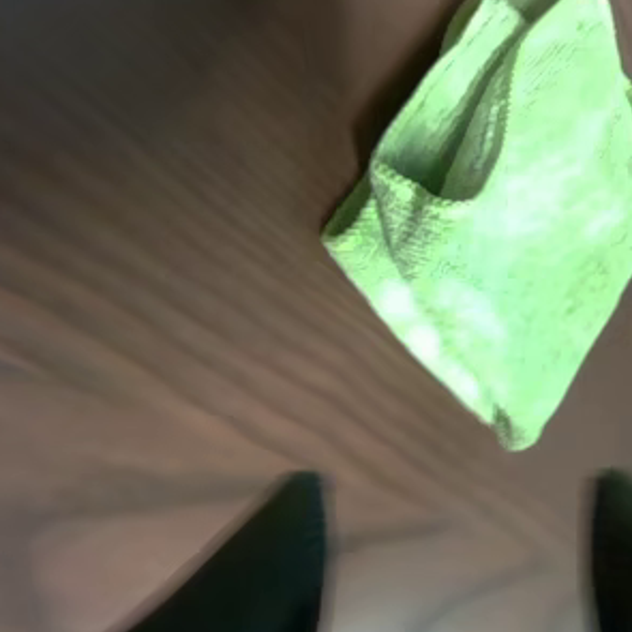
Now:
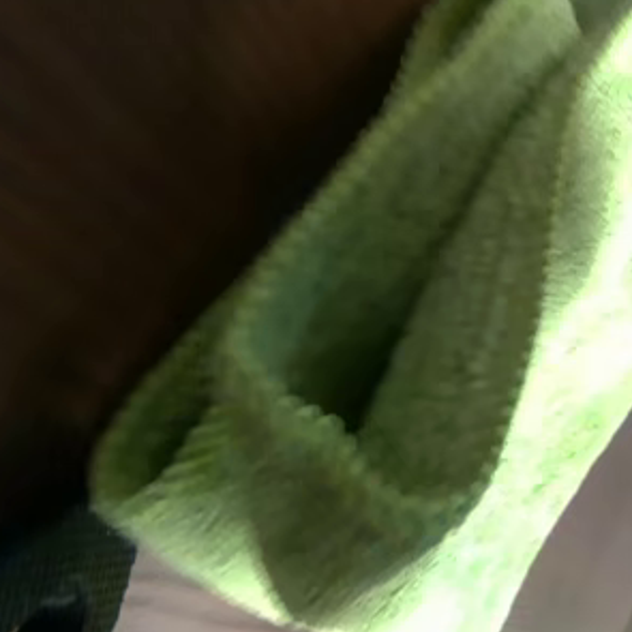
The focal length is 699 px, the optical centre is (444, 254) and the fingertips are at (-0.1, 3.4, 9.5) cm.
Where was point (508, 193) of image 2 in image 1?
[483, 105]
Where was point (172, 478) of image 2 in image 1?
[355, 228]
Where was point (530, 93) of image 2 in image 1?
[501, 55]
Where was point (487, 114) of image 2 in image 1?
[481, 68]
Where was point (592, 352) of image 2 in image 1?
[582, 210]
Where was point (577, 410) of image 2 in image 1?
[585, 255]
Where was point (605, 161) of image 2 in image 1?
[551, 87]
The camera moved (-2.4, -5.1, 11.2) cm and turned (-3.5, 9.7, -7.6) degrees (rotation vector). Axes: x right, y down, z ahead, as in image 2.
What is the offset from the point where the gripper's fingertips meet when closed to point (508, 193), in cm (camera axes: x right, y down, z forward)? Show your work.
Match in image 1: (483, 105)
Lens distortion: small
Without the rotation = (483, 105) rotated by (3.5, -9.7, 7.6) degrees = (387, 58)
Parallax in y = 58 − 193 = -135 px
Pixels from centre = 58 − 254 = -196 px
Depth = (focal length × move down − pixels from centre × move ahead) ÷ parallax = (699 × (-5.1) − (-196) × 11.2) ÷ (-135) = (-3564.9 − (-2195.2)) ÷ (-135) = -1369.7 ÷ (-135) = 10.1 cm
Right of the camera = (x − centre x) × depth ÷ focal length = (508 − 444) × 10.1 ÷ 699 = 0.9 cm
Down from the camera = (y − centre y) × depth ÷ focal length = (193 − 254) × 10.1 ÷ 699 = -0.9 cm
From the fingertips = (right, down, depth) − fingertips = (0.9, -0.9, 10.1) − (-0.1, 3.4, 9.5) = (1.0, -4.3, 0.6) cm
Between the fingers? no
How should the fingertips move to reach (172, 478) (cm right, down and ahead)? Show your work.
Match in image 1: (355, 228)
Lens distortion: small
Without the rotation = (355, 228) rotated by (3.5, -9.7, 7.6) degrees = (238, 163)
Parallax in y = 163 − 478 = -315 px
Pixels from centre = 163 − 254 = -91 px
Depth = (focal length × move down − pixels from centre × move ahead) ÷ parallax = (699 × (-5.1) − (-91) × 11.2) ÷ (-315) = (-3564.9 − (-1019.2)) ÷ (-315) = -2545.7 ÷ (-315) = 8.1 cm
Right of the camera = (x − centre x) × depth ÷ focal length = (172 − 444) × 8.1 ÷ 699 = -3.2 cm
Down from the camera = (y − centre y) × depth ÷ focal length = (478 − 254) × 8.1 ÷ 699 = 2.6 cm
From the fingertips = (right, down, depth) − fingertips = (-3.2, 2.6, 8.1) − (-0.1, 3.4, 9.5) = (-3.1, -0.8, -1.4) cm
Between the fingers? maybe
